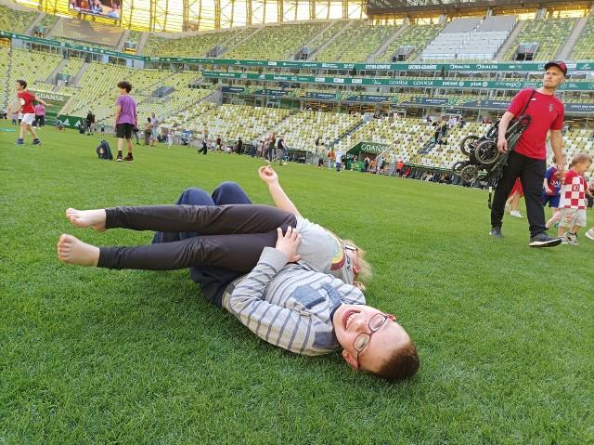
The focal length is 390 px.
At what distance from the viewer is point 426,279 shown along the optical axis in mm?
3217

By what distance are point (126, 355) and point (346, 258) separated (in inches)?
50.4

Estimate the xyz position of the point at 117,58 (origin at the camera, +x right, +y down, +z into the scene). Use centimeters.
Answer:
(-2156, -1972, 4697)

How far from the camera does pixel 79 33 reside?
49281mm

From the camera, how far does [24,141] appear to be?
400 inches

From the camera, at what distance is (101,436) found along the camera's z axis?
121 cm

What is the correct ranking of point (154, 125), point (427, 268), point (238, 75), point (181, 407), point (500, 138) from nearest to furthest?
1. point (181, 407)
2. point (427, 268)
3. point (500, 138)
4. point (154, 125)
5. point (238, 75)

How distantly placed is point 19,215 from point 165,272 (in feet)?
5.31

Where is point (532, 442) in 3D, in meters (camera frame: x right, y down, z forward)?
(0.86, 0.81, 1.43)

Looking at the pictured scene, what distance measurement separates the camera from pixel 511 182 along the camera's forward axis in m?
5.14

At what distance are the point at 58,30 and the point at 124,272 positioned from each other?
197 ft

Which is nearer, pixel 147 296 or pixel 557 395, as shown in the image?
pixel 557 395

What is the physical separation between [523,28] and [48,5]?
56.7 meters

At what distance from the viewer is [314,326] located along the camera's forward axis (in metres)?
1.78

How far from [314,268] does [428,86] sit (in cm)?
3266

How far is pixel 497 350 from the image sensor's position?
2092mm

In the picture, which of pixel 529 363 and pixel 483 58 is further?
pixel 483 58

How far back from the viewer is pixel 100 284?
226 centimetres

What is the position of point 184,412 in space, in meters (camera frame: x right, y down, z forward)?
(-0.39, 0.66, 1.35)

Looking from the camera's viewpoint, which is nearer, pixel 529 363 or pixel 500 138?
pixel 529 363

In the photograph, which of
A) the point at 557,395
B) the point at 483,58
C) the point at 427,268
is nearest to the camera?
the point at 557,395

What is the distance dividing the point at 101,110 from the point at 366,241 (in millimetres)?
39939

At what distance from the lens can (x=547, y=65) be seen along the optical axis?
15.4 ft
